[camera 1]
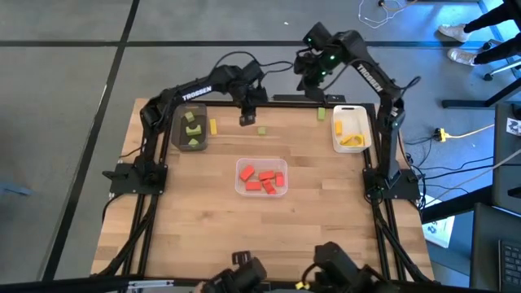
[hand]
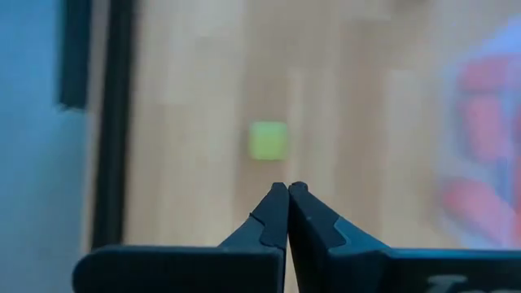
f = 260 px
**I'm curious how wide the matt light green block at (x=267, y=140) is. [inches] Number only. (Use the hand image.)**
1.4

